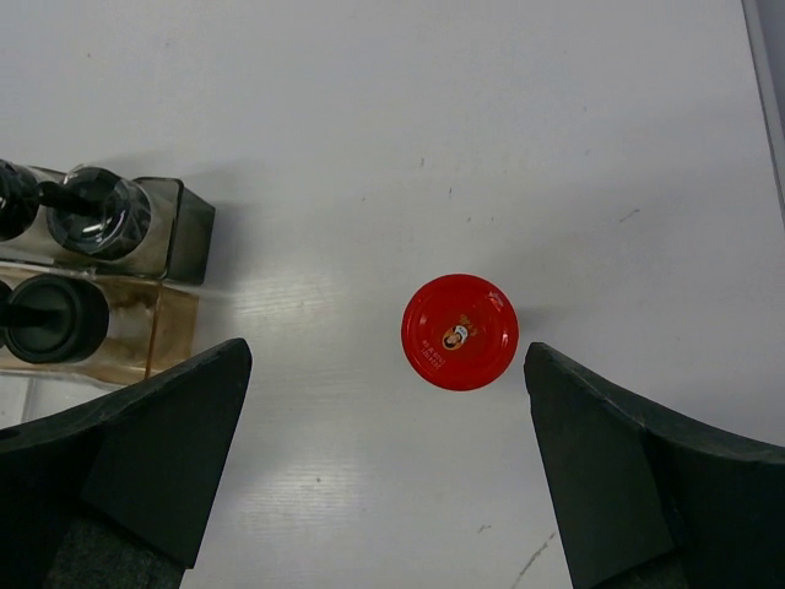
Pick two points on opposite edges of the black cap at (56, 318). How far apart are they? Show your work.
Physical size ~ 5.7 cm
Edges: (56, 276), (56, 362)
Size in pixels = 362 - 276 = 86 px
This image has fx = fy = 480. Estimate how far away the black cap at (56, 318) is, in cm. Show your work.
Distance = focal length * physical size / size in pixels = 480 * 5.7 / 86 = 31.8 cm
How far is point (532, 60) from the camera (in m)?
0.426
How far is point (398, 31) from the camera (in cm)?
44.1
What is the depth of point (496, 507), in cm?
38.5
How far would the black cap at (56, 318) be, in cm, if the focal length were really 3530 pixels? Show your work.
Distance = focal length * physical size / size in pixels = 3530 * 5.7 / 86 = 234.0 cm
